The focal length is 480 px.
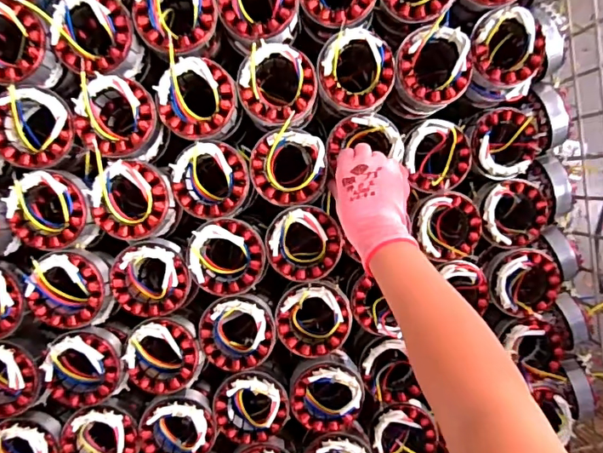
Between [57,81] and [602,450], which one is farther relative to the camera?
[602,450]

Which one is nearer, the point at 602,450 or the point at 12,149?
the point at 12,149

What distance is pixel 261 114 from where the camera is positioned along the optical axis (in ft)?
1.756

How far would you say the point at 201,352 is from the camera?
1.802 feet

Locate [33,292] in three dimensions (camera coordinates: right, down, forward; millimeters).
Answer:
(-295, 73, 532)

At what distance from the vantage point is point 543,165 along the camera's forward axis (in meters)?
0.609

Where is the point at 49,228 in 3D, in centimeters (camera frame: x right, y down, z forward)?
(-28.8, 0.3, 55.4)

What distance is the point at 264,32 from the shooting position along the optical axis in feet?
1.729

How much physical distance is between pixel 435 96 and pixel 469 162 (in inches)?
3.92

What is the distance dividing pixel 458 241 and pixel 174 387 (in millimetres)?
396

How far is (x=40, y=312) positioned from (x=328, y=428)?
0.353 meters

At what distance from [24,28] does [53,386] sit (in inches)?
15.19

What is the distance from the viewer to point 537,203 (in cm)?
61.2

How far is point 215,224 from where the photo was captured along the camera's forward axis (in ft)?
1.755

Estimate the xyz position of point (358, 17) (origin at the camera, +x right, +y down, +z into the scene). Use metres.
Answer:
(0.062, -0.227, 0.536)

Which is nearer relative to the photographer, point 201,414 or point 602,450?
point 201,414

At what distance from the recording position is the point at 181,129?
0.535 metres

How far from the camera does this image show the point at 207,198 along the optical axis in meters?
0.577

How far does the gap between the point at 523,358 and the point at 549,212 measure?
20.4 cm

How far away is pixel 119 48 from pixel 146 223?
7.36 inches

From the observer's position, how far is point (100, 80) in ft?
1.681
